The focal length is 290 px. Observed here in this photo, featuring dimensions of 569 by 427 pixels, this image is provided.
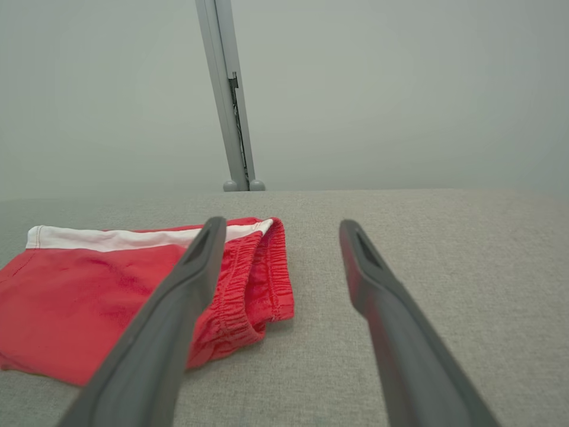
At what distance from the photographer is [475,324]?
0.22m

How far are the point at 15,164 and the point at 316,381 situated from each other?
100.2 cm

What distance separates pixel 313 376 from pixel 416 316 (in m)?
0.16

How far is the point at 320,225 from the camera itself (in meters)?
0.34

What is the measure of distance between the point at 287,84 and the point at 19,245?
1.715 ft

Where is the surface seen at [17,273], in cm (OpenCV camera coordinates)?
(-27.1, 6.1, 28.4)

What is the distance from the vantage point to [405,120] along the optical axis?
0.61 m

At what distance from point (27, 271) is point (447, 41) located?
0.72 m

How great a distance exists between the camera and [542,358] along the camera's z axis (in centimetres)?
19.7

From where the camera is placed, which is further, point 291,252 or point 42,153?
point 42,153

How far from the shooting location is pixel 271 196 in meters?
0.43

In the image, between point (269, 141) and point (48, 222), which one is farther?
point (269, 141)

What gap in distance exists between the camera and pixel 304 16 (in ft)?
1.72

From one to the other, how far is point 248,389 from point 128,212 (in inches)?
12.65

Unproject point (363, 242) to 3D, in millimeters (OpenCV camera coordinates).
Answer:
(25, 9, 92)

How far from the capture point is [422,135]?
62.1cm

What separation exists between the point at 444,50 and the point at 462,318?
1.695 ft

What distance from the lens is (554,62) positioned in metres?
0.51

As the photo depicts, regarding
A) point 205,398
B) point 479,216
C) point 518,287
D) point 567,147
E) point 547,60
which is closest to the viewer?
point 205,398

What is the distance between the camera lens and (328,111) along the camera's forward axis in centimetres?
61.7

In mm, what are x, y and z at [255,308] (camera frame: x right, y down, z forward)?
(-22, 70, 214)

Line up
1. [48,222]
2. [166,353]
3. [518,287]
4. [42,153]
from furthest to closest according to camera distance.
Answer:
[42,153]
[48,222]
[518,287]
[166,353]

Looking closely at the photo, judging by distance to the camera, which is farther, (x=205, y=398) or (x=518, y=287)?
(x=518, y=287)
